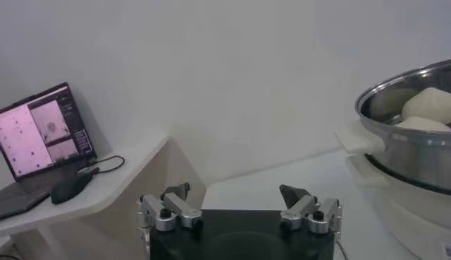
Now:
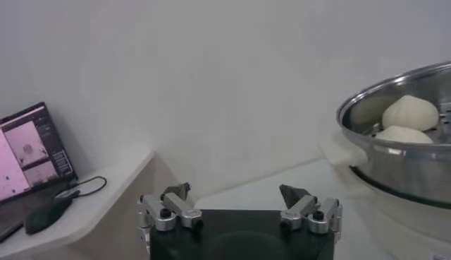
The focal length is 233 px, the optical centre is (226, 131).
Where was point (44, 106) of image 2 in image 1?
[67, 86]
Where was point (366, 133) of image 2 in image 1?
[386, 123]
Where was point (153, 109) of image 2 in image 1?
[171, 93]
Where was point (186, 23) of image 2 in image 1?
[206, 8]
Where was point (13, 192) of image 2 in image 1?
[38, 167]
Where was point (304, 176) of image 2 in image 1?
[317, 167]
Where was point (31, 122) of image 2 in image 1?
[55, 101]
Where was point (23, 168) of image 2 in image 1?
[47, 145]
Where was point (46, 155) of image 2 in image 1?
[68, 134]
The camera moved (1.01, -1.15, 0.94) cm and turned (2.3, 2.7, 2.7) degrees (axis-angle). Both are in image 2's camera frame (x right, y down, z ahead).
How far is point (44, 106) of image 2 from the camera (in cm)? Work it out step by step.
Match in image 1: (67, 86)
Lens distortion: small
Corrected for the turn = (67, 86) rotated by (-2.3, -2.7, -2.7) degrees = (50, 102)
Shift in x = 50 - 44 = 6 px, too small to triangulate
Depth ≈ 66.4 cm
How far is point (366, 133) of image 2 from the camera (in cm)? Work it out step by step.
Match in image 1: (386, 123)
Lens distortion: small
Corrected for the turn = (386, 123) rotated by (-2.3, -2.7, -2.7) degrees = (370, 125)
Shift in y = 125 - 133 = -8 px, too small to triangulate
Depth ≈ 40.8 cm
